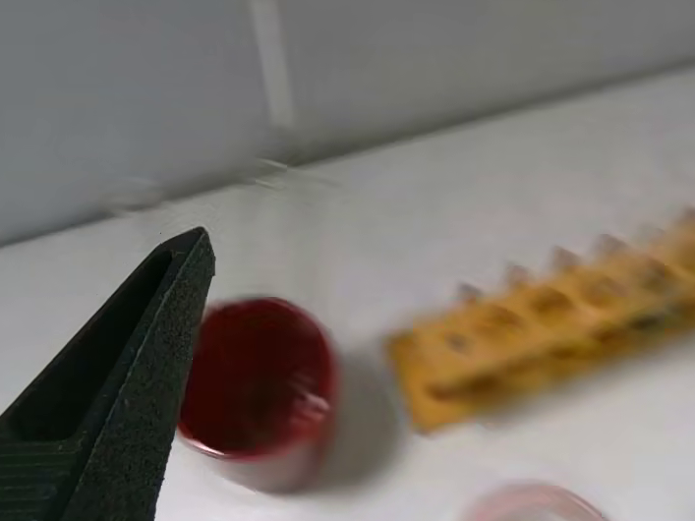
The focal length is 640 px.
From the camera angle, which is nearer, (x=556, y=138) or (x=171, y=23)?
(x=171, y=23)

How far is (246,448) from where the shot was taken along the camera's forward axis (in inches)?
14.21

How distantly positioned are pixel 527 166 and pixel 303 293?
0.657 feet

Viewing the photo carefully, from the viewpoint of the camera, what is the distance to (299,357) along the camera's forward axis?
1.132ft

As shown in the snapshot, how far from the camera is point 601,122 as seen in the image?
506mm

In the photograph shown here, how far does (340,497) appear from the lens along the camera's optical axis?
36.0 cm

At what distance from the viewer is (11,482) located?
7.2 centimetres

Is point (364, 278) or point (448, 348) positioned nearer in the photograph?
point (448, 348)

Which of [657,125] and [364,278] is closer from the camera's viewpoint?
[364,278]

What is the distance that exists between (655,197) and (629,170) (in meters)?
0.030

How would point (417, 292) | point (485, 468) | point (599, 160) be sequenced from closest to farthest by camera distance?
point (485, 468) < point (417, 292) < point (599, 160)

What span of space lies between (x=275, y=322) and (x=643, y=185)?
31.2 centimetres

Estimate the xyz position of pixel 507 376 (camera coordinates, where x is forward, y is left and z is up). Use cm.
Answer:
(38.0, -9.9, -7.1)

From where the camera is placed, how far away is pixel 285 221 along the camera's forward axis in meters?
0.467

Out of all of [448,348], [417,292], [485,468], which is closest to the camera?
[448,348]

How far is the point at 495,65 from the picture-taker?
1.573 feet

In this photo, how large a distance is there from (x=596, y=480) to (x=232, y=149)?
326mm

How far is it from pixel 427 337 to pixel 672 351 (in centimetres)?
19.2

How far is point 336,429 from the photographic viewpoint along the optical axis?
38.2 centimetres

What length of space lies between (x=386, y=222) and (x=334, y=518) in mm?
206

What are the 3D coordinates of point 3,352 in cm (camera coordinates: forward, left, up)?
(42.0, 21.6, -5.8)

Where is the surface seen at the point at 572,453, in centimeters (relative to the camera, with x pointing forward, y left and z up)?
(36.4, -13.4, -11.5)

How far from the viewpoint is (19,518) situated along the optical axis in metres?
0.068
